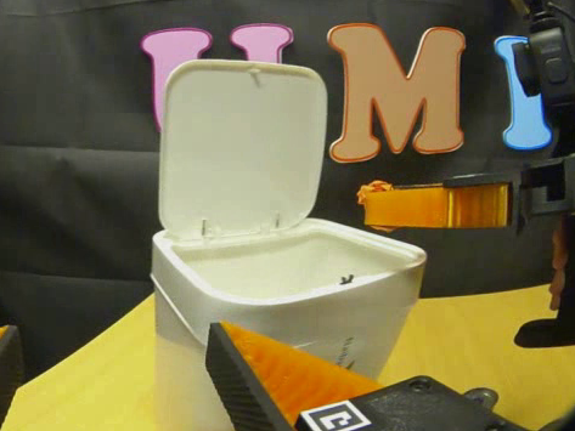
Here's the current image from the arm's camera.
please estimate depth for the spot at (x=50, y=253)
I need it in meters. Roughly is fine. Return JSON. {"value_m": 0.79}
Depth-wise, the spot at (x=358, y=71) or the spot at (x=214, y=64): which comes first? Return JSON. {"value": "spot at (x=214, y=64)"}
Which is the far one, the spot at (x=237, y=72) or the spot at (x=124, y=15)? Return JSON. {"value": "spot at (x=124, y=15)"}
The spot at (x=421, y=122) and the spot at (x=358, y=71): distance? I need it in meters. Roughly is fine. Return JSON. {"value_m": 0.19}
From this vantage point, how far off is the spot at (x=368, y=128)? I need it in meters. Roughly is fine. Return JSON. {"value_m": 0.77}
